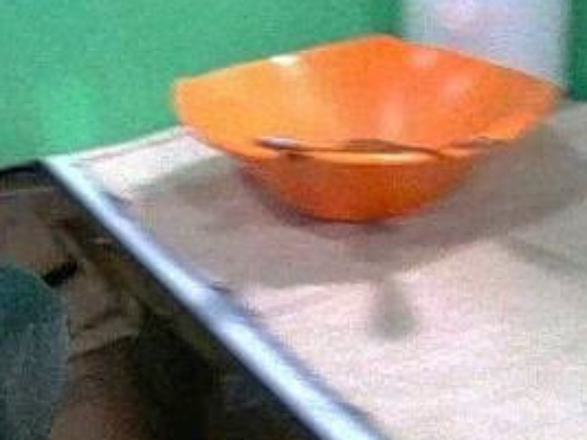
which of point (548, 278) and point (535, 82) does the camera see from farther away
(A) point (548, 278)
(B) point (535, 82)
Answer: (B)
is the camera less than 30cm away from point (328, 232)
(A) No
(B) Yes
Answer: (A)
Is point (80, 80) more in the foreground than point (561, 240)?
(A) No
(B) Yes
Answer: (A)
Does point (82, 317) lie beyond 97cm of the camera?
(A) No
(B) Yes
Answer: (A)
